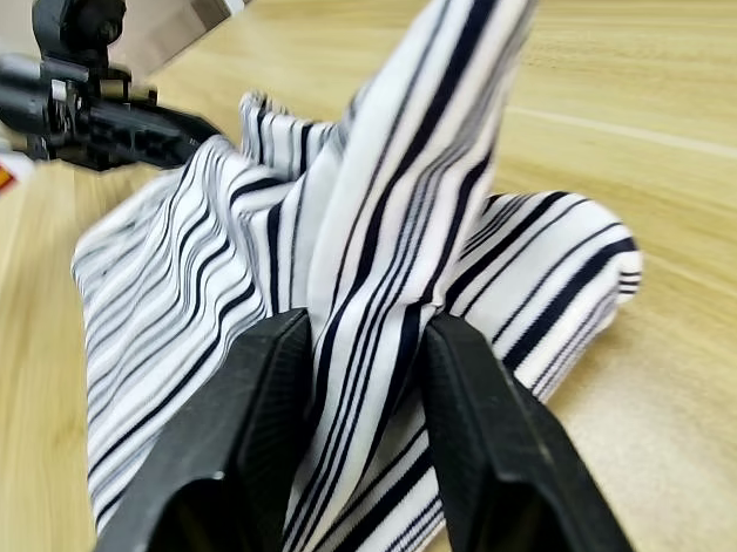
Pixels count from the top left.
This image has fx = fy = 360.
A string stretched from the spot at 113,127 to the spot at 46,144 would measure 1.6 in.
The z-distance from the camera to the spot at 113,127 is 8.2 in.
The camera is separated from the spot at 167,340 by 6.1 in.
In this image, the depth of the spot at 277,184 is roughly 5.9 in.
